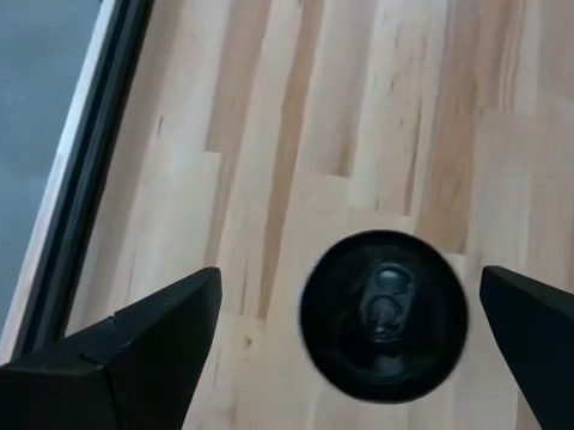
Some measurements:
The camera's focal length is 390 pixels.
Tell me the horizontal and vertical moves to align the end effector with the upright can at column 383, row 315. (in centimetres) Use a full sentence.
To aim the arm at the upright can at column 383, row 315, jog it 1.0 cm to the right and 1.3 cm down.

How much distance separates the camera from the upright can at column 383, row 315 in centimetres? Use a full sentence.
The distance between the camera and the upright can at column 383, row 315 comes out to 11.9 cm.

